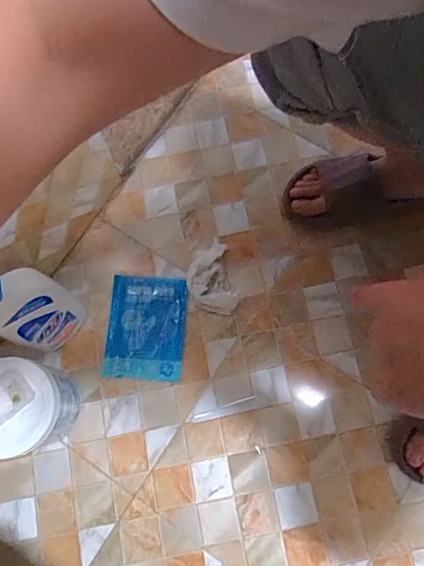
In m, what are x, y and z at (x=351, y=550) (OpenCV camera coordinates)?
(0.184, 0.352, 0.585)

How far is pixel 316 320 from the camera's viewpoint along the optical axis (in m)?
0.665

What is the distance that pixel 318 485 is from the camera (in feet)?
1.997

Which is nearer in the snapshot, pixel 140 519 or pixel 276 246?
pixel 140 519

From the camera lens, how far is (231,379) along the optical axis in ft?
2.102

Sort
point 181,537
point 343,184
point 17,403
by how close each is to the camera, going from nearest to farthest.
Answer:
point 17,403 < point 181,537 < point 343,184

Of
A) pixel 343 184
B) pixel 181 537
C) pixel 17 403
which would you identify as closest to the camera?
pixel 17 403

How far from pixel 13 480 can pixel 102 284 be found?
0.974 feet

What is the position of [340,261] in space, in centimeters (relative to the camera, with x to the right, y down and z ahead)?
(19.6, -3.3, 67.9)

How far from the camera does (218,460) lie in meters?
0.615

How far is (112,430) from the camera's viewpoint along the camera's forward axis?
2.059ft

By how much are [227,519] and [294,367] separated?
0.735 feet

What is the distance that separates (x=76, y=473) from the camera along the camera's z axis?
2.020ft

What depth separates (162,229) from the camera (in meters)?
0.701

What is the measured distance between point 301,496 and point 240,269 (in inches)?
12.85

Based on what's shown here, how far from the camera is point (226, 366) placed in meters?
0.646

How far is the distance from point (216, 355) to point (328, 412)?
0.177 metres

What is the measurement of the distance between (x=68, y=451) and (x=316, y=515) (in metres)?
0.350

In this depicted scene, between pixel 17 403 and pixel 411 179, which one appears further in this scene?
pixel 411 179

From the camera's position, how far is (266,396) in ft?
2.080

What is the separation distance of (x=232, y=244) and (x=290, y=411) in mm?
260

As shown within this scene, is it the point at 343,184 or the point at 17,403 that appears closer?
the point at 17,403

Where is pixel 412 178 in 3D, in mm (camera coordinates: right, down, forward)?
(293, -152, 649)
